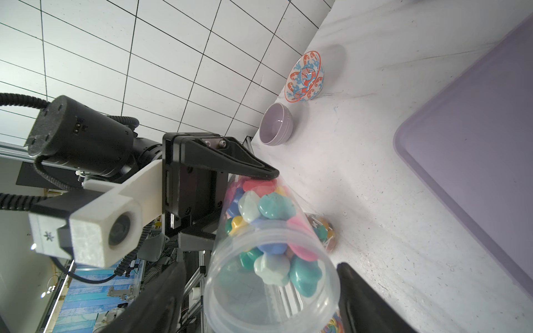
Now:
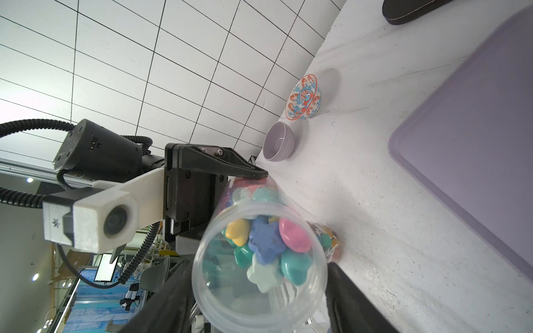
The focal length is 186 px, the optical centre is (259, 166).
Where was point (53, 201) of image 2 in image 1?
moved
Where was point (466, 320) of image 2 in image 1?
[454, 319]
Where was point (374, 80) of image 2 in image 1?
[384, 63]
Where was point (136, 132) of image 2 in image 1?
[122, 111]
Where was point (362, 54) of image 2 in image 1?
[372, 30]
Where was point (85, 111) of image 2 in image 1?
[62, 85]
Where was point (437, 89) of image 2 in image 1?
[455, 80]
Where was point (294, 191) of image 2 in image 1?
[291, 177]
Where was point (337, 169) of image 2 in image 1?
[337, 159]
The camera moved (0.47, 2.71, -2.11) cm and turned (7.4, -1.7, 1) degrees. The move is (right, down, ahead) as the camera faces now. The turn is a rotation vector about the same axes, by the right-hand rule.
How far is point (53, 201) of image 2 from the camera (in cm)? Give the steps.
Match in image 1: it moved, so can't triangulate
Estimated depth ≈ 11.9 cm
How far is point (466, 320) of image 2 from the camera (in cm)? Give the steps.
Match in image 1: (454, 319)
Lens distortion: small, but non-square pixels can throw off triangulation
Estimated depth ≈ 20.6 cm
